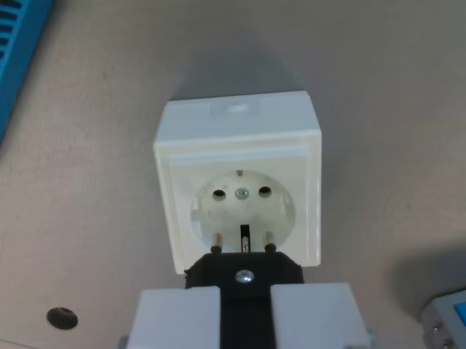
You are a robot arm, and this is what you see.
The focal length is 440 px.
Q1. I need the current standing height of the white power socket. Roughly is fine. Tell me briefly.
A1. It stands 2 in high.

